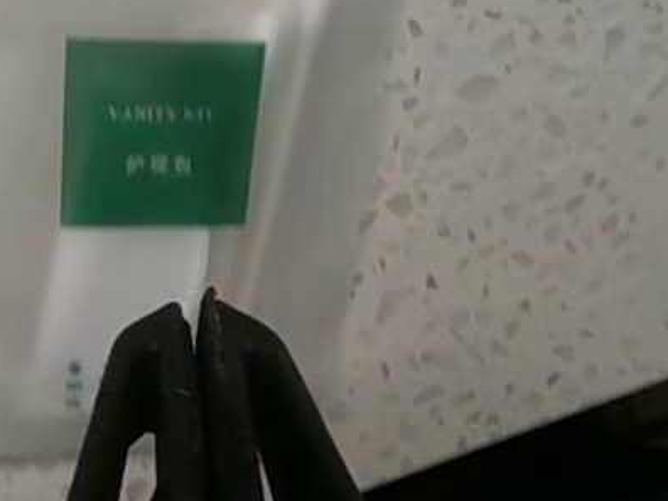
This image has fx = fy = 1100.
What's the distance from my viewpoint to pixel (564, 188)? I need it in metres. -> About 0.198 metres
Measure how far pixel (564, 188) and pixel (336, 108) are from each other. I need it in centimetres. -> About 4.4 centimetres
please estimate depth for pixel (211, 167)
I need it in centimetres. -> About 17.3 centimetres
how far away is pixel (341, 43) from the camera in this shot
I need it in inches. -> About 6.9 inches
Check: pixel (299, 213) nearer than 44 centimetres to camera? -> Yes
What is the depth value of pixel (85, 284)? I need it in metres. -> About 0.173 metres
